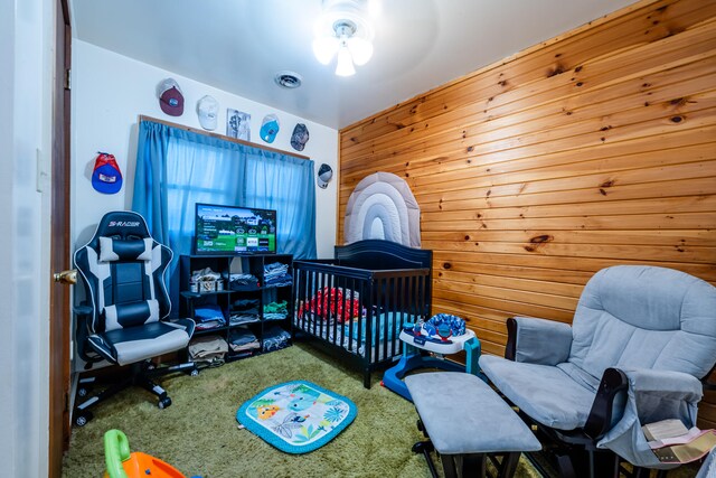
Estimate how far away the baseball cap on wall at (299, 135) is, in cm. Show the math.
Edges: (304, 124), (295, 150)
Actual size ≈ 32.6 cm
Size in the image = sqrt((304 - 295)^2 + (150 - 124)^2) = 28 px
Focal length ≈ 300 px
Depth = focal length * actual size / size in the image = 300 * 32.6 / 28 = 349.3 cm
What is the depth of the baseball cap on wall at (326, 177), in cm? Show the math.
Edges: (329, 164), (319, 188)
Actual size ≈ 31.2 cm
Size in the image = sqrt((329 - 319)^2 + (188 - 164)^2) = 26 px
Depth = focal length * actual size / size in the image = 300 * 31.2 / 26 = 360.0 cm
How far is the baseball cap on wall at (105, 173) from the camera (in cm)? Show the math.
Edges: (106, 152), (106, 194)
Actual size ≈ 32.4 cm
Size in the image = 194 - 152 = 42 px
Depth = focal length * actual size / size in the image = 300 * 32.4 / 42 = 231.4 cm
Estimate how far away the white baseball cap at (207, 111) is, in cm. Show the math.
Edges: (208, 95), (208, 131)
Actual size ≈ 34.1 cm
Size in the image = 131 - 95 = 36 px
Depth = focal length * actual size / size in the image = 300 * 34.1 / 36 = 284.2 cm
